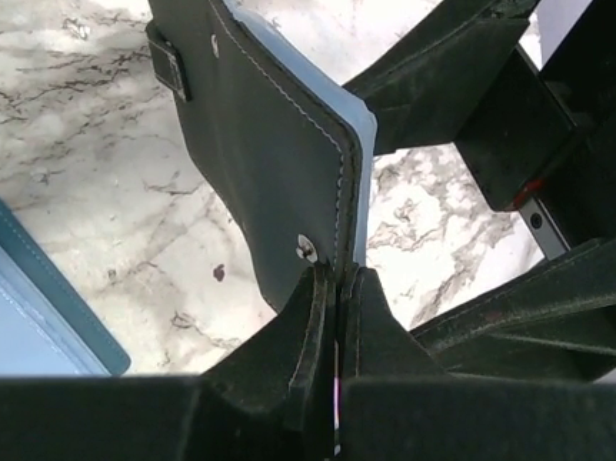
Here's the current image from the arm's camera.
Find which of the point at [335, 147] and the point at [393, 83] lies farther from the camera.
the point at [393, 83]
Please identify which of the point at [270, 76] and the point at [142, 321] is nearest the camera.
the point at [270, 76]
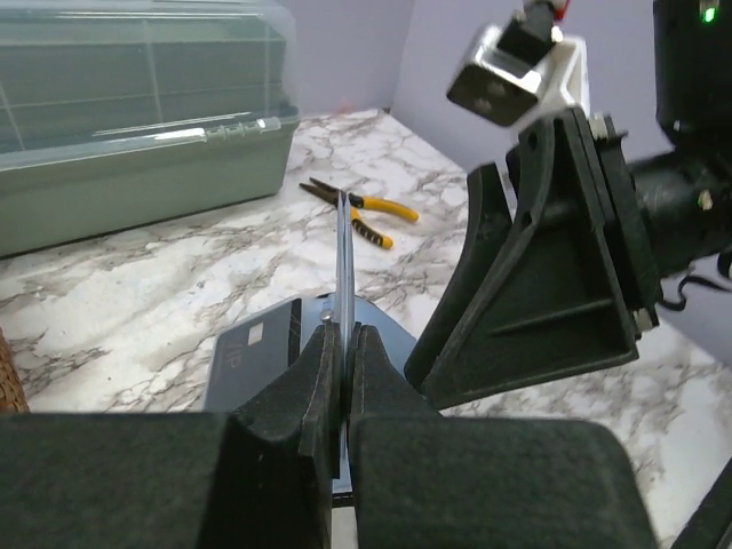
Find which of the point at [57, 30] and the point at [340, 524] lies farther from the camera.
the point at [57, 30]
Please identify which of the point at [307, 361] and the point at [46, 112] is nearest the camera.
the point at [307, 361]
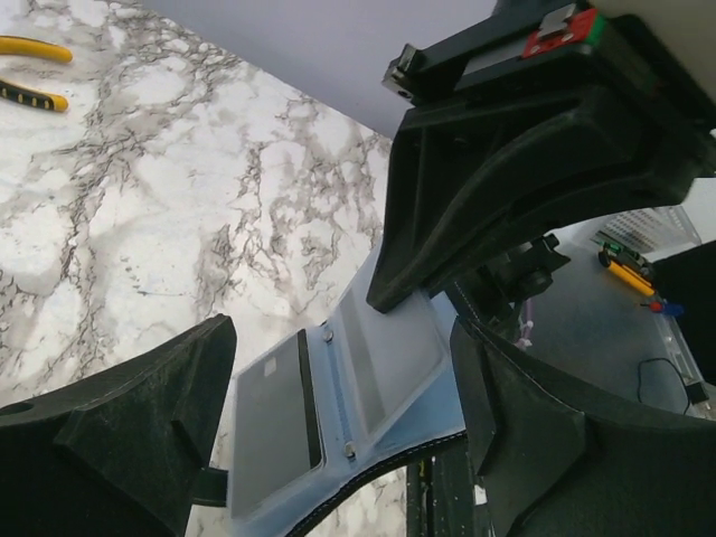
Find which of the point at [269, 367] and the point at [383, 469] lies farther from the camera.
the point at [269, 367]
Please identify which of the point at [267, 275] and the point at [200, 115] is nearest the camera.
the point at [267, 275]
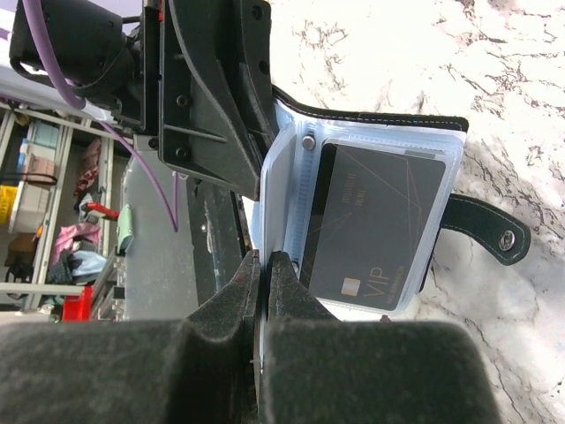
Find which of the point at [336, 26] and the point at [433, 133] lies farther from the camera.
the point at [336, 26]
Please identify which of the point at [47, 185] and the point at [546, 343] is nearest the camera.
the point at [546, 343]
